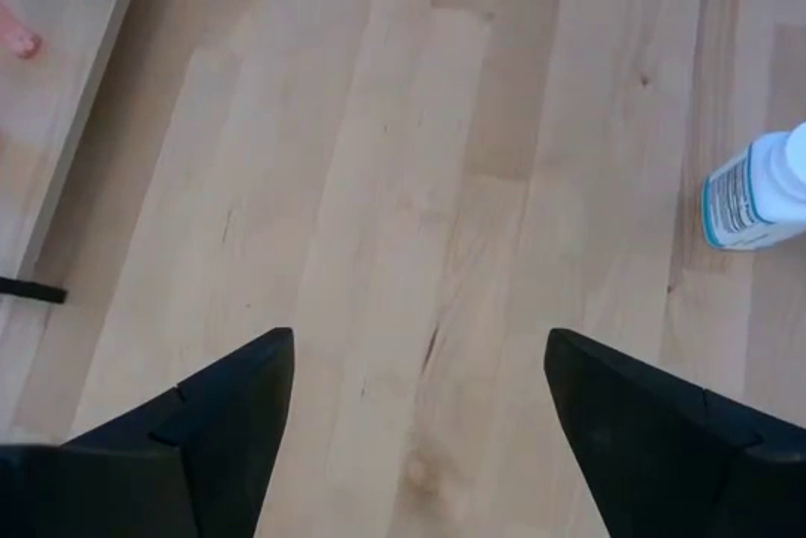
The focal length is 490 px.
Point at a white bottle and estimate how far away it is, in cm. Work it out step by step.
Location: (773, 195)
Edges: (763, 135), (794, 235)
Apparent size = sqrt((794 - 763)^2 + (235 - 135)^2) = 105 px
True size: about 5.5 cm
Distance from the camera = focal length * true size / apparent size = 490 * 5.5 / 105 = 25.7 cm
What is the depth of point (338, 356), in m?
0.325
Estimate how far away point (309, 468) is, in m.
0.312
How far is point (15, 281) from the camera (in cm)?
32.2
